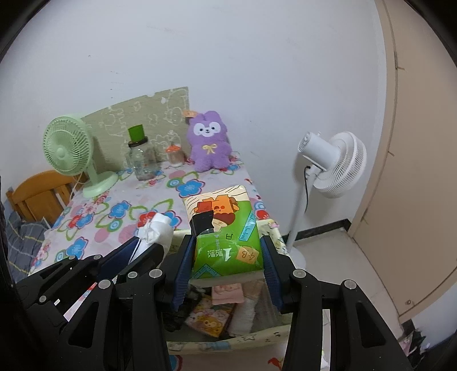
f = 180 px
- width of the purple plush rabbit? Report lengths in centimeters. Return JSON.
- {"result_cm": 12.5}
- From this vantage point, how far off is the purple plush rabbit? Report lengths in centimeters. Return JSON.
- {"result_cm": 55.0}
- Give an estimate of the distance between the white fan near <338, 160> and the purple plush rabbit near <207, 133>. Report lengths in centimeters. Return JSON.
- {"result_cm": 49.1}
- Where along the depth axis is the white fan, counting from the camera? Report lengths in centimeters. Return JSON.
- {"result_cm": 55.8}
